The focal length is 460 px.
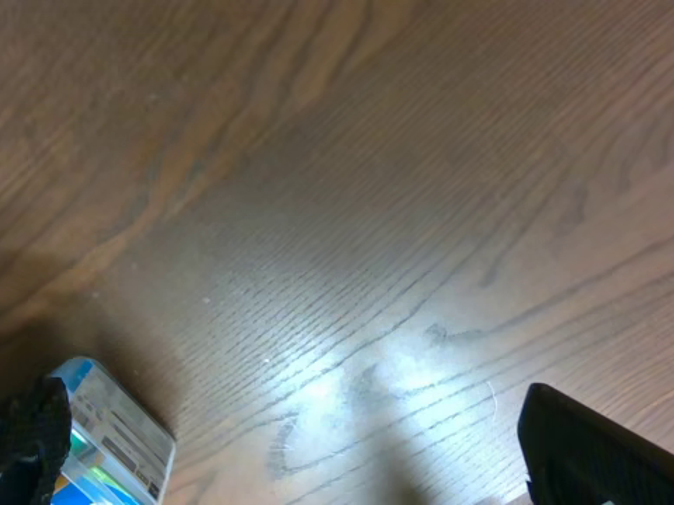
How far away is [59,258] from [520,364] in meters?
0.349

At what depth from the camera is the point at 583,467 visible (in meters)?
0.080

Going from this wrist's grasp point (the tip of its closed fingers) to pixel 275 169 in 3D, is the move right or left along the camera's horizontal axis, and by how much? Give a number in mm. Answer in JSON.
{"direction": "left", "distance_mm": 32}

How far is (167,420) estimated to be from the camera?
35.0cm

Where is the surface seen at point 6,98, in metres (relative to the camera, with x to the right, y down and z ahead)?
(-0.212, -0.099, 0.270)

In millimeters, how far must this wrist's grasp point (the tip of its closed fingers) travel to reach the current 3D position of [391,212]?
235

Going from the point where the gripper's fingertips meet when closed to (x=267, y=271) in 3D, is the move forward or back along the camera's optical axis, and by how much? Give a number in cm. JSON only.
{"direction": "forward", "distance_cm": 22.6}

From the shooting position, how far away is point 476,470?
38.9 cm

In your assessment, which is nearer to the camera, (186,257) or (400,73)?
(400,73)

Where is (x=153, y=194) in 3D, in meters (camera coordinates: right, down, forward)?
(-0.124, -0.039, 0.297)

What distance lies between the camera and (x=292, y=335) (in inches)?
13.30

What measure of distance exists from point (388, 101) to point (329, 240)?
99mm

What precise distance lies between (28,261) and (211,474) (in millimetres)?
222

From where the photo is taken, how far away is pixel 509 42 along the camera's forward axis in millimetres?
291

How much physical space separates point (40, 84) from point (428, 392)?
34.9cm

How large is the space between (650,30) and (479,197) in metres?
0.140

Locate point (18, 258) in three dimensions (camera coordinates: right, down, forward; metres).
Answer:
(-0.225, 0.005, 0.301)

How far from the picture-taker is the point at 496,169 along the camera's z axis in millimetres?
314

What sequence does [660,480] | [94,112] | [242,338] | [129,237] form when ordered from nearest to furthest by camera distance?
[660,480], [94,112], [129,237], [242,338]

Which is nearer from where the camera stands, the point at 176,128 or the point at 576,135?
the point at 176,128

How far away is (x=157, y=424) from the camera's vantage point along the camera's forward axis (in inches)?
13.55

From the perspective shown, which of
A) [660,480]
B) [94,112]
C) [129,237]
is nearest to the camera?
[660,480]

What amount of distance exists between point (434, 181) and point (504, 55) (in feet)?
0.286

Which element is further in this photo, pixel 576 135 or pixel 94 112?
pixel 576 135

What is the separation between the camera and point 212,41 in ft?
0.896

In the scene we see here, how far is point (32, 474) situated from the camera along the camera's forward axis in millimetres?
79

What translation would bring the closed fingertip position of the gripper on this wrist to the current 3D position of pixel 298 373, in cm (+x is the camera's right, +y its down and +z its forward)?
(-2.1, 5.8, 25.3)
